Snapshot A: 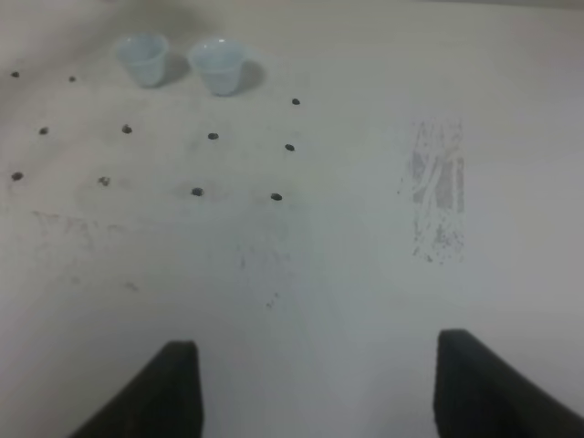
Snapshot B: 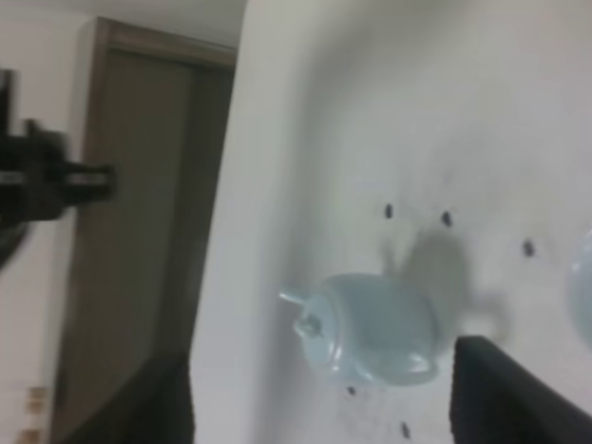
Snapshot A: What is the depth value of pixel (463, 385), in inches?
I'd estimate 4.0 inches.
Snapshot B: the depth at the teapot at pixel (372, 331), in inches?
Estimated at 13.6 inches.
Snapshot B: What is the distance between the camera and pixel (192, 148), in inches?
Close to 58.0 inches.
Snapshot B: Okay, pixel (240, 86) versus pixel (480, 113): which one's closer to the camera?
Pixel (480, 113) is the nearer one.
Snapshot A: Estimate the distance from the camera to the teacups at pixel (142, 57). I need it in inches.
About 22.9 inches from the camera.
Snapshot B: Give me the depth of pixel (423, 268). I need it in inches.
The depth is 15.6 inches.
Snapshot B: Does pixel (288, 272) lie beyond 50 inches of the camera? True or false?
False
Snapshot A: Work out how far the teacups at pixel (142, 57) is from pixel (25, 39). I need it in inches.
It's about 7.3 inches.
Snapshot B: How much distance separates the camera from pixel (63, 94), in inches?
54.0 inches or so.
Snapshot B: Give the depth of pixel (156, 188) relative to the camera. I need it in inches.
Depth: 57.3 inches.
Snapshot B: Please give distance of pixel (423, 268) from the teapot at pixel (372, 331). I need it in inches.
I get 2.9 inches.
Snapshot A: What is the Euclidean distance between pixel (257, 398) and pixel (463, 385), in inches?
About 11.5 inches, straight-line.
